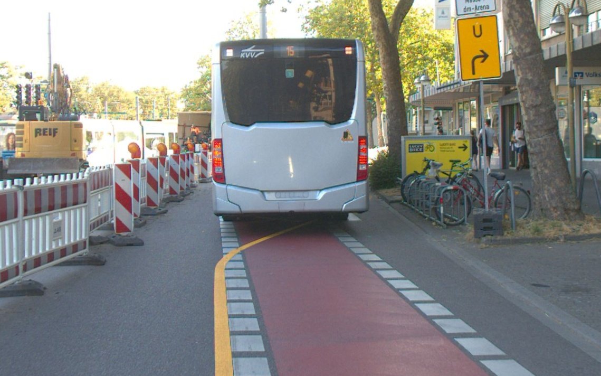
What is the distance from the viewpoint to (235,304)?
8019 mm

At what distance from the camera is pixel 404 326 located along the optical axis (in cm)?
719

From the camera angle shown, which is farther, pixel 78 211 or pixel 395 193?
pixel 395 193

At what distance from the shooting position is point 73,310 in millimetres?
7878

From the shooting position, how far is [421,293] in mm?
8678

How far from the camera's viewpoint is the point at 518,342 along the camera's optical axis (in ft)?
21.6

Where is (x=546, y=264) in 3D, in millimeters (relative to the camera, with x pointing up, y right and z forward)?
(-871, 2965, 10450)

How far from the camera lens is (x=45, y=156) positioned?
1221 inches

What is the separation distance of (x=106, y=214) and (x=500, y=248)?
6683 mm

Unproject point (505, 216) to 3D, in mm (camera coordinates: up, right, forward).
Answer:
(-470, 3607, 15198)

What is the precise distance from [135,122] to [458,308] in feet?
183

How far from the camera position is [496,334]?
22.5 feet

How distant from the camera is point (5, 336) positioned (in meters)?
6.71

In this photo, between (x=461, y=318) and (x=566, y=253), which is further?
(x=566, y=253)

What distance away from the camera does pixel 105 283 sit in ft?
30.3

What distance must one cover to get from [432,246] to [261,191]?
2.69 metres

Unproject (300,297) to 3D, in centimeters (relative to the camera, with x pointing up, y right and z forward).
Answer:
(-102, 0, 842)

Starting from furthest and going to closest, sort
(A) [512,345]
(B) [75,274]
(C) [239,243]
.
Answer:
(C) [239,243] → (B) [75,274] → (A) [512,345]

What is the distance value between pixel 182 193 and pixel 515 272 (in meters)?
13.8

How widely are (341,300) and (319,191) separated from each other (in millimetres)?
4892

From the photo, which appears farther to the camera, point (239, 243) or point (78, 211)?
point (239, 243)

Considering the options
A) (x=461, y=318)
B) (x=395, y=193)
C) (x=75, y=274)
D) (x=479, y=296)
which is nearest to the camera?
(x=461, y=318)

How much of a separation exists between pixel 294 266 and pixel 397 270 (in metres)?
1.26
